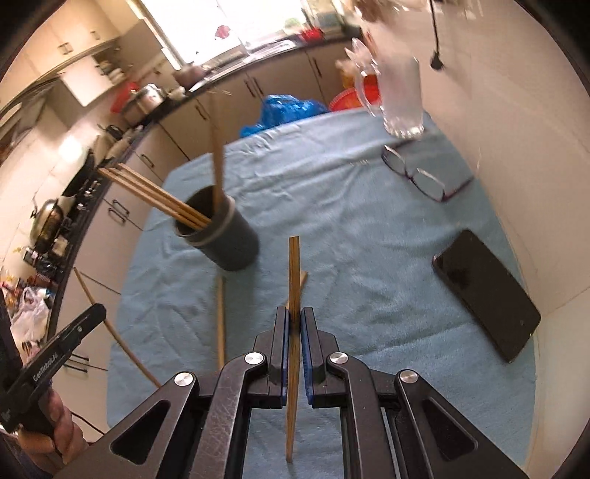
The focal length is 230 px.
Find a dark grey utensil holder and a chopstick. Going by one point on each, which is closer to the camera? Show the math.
Dark grey utensil holder: pixel (228, 240), depth ≈ 27.0 cm
Chopstick: pixel (152, 200), depth ≈ 24.2 cm
Depths: 24.2 < 27.0
Answer: chopstick
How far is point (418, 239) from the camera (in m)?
0.25
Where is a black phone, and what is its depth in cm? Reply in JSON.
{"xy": [468, 266], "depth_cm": 20.2}
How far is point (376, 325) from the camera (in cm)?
22.2
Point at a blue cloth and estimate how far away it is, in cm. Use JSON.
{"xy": [314, 178], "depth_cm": 35.7}
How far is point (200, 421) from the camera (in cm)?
5.6
